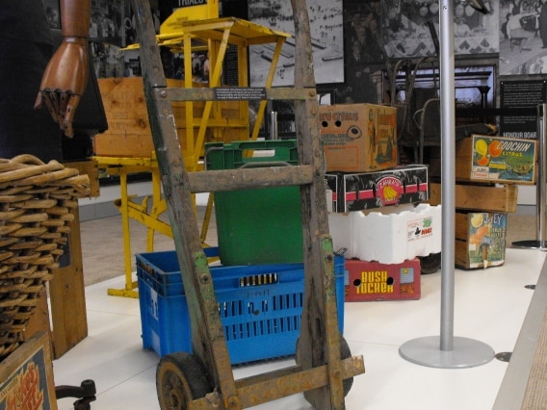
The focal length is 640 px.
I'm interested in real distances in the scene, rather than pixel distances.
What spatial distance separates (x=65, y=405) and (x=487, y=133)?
2995 mm

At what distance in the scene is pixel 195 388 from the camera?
5.20 feet

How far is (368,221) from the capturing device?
9.95 ft

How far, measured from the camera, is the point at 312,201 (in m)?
1.74

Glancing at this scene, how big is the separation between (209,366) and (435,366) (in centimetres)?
90

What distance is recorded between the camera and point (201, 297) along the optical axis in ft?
5.12

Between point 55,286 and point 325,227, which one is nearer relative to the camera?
point 325,227

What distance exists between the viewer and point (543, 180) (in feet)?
14.3

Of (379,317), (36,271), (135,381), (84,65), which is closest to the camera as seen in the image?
(36,271)

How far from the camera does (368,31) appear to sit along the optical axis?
666 cm

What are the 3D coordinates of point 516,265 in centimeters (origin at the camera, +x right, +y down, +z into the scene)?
(143, 35, 372)

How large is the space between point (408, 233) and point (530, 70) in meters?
3.82

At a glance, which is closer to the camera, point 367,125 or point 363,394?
point 363,394

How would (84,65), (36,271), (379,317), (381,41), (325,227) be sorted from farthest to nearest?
(381,41) → (379,317) → (325,227) → (84,65) → (36,271)

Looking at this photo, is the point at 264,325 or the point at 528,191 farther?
the point at 528,191

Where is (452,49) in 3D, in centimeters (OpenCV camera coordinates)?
(59, -51, 208)

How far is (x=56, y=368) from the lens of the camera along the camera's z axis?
2.31 metres

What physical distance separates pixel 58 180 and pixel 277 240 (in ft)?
4.32

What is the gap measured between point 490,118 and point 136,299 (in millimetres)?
4035

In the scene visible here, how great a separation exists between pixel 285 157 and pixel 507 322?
3.82 feet

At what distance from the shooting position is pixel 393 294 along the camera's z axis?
9.93ft

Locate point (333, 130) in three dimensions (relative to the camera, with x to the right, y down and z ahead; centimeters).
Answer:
(31, -38, 327)

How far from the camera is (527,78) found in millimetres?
6089
